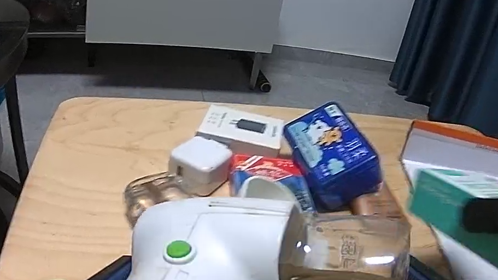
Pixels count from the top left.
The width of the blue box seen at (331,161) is 6.2 cm.
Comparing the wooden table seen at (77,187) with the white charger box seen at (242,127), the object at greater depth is the white charger box.
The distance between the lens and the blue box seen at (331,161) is 33.3 cm.
